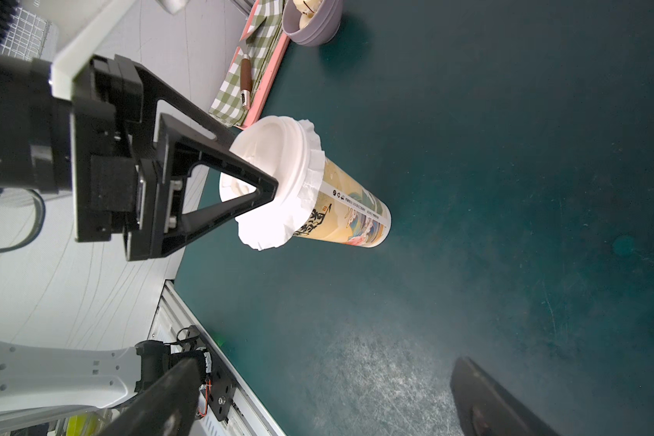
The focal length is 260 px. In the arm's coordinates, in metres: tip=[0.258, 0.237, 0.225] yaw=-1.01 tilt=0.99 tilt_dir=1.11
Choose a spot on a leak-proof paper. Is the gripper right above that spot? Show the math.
Leak-proof paper: at (313, 177)
Going straight down, the gripper lands at: (457, 345)
Error right in the picture ≈ -0.040 m
Error up in the picture ≈ 0.110 m
Picture right, in the arm's axes = (cos(yaw), sin(yaw)) = (cos(-1.01), sin(-1.01)) = (0.532, -0.847)
Picture up, in the arm's axes = (-sin(yaw), cos(yaw)) = (0.847, 0.532)
Move = error right × picture right + error up × picture up = -0.040 × (0.532, -0.847) + 0.110 × (0.847, 0.532) = (0.072, 0.092) m
New position = tip + move = (0.258, 0.237) + (0.072, 0.092) = (0.330, 0.329) m
Length of the move = √(0.072² + 0.092²) = 0.117 m
Lined up (within 0.02 m)? 0.117 ≥ 0.02, so no
